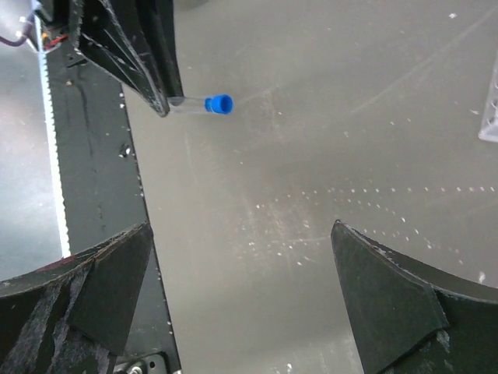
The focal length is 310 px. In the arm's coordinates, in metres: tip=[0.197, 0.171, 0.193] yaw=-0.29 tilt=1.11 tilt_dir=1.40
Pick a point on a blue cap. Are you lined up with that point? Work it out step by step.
Blue cap: pixel (220, 104)
Going straight down, the gripper lands at: (284, 246)
Offset right in the picture ~ -0.024 m
Offset up in the picture ~ 0.088 m
Picture right, in the arm's axes = (cos(yaw), sin(yaw)) = (cos(-0.29), sin(-0.29)) = (0.958, -0.286)
Picture up, in the arm's axes = (-sin(yaw), cos(yaw)) = (0.286, 0.958)
Move = offset right * picture right + offset up * picture up = -0.024 * (0.958, -0.286) + 0.088 * (0.286, 0.958) = (0.002, 0.091) m
Goal = tip + move = (0.197, 0.171) + (0.002, 0.091) = (0.199, 0.262) m
Length of the move = sqrt(0.002**2 + 0.091**2) = 0.091 m
Lined up (within 0.02 m)? 0.091 >= 0.02, so no
